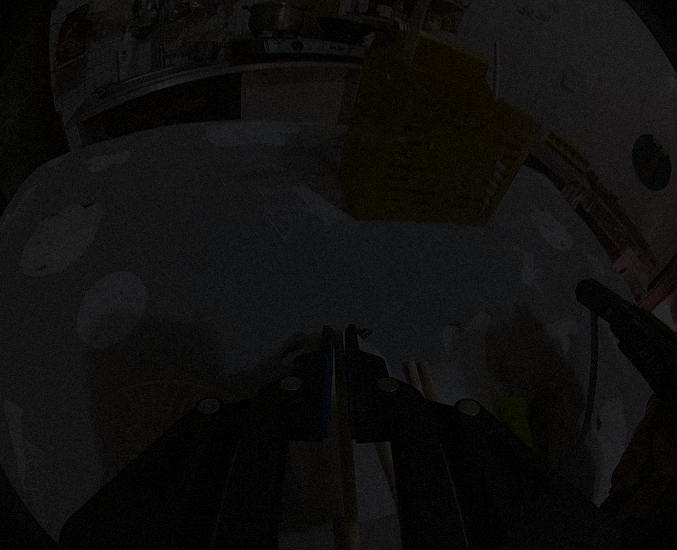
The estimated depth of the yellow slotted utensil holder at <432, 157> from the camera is 0.17 m.
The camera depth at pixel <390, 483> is 0.10 m.
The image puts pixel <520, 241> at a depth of 0.24 m.
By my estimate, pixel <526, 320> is 0.18 m from the camera.
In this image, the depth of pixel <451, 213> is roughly 0.23 m.
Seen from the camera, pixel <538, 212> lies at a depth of 0.31 m.
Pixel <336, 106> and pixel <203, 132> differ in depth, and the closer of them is pixel <203, 132>.
